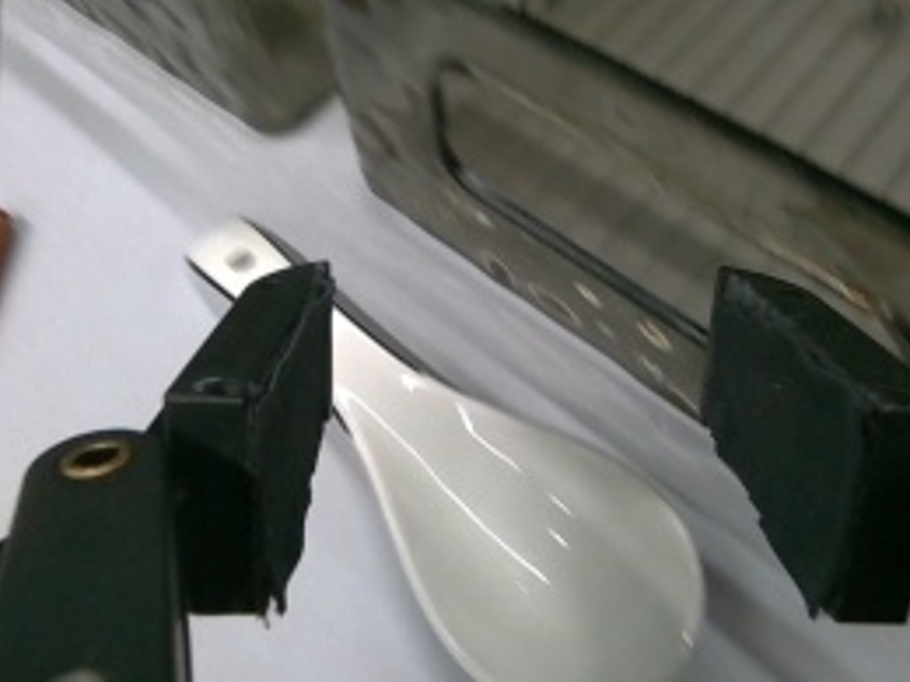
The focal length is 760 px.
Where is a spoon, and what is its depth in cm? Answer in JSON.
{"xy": [544, 547], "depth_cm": 12.9}
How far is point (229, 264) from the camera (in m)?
0.169
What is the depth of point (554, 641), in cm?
11.9
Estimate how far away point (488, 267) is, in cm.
16.9
